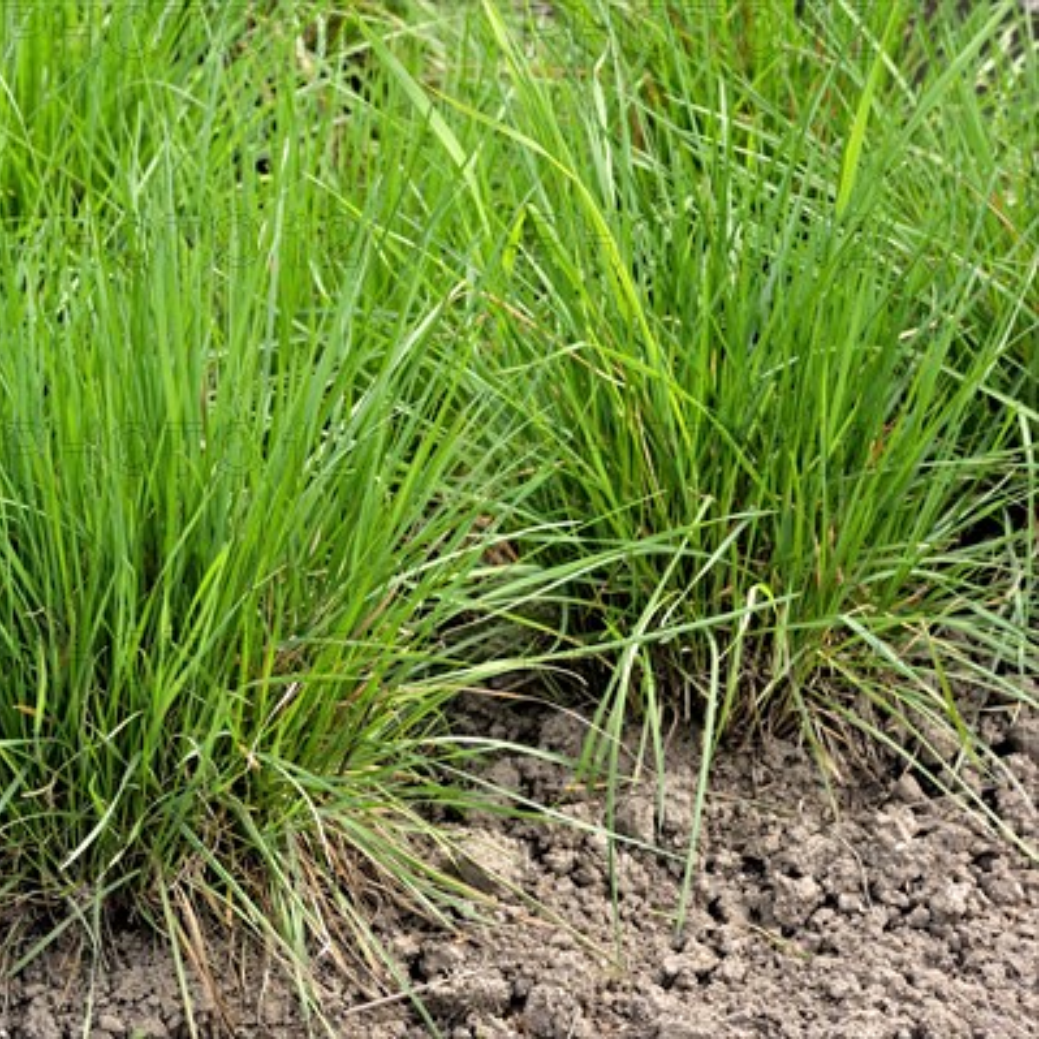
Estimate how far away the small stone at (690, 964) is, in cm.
264.1
